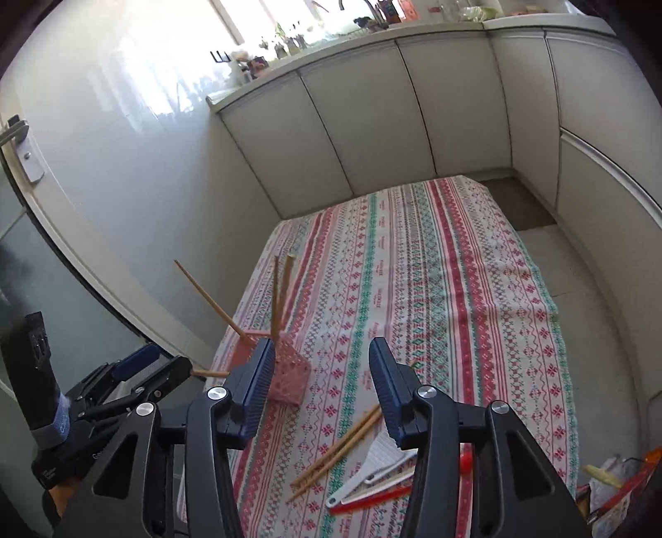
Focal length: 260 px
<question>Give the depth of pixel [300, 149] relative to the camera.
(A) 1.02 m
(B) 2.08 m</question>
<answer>(A)</answer>
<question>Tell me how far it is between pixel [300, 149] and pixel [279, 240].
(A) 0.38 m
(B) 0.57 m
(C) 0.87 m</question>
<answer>(B)</answer>
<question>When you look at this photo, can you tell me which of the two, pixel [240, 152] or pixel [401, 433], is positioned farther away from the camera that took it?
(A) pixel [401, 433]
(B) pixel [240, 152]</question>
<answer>(B)</answer>
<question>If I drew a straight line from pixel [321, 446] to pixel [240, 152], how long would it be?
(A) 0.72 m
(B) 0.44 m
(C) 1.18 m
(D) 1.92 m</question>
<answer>(C)</answer>
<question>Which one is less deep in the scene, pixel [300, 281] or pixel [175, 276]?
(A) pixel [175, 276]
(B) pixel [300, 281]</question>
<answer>(B)</answer>
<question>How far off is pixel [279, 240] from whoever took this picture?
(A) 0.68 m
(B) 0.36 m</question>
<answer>(A)</answer>
